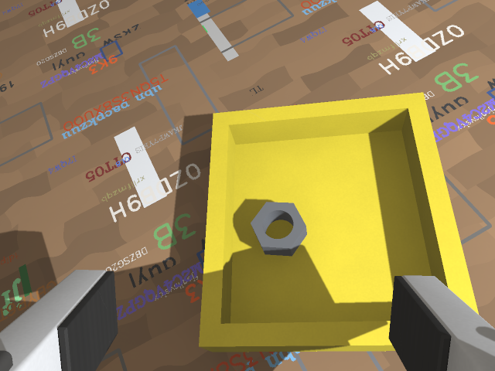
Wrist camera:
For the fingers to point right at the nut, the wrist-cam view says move up.
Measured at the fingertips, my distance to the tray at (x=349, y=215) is 0.068 meters.
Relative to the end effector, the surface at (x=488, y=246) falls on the right.
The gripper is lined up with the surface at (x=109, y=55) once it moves 0.088 meters to the left and 0.085 meters up.
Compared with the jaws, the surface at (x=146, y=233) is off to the left.
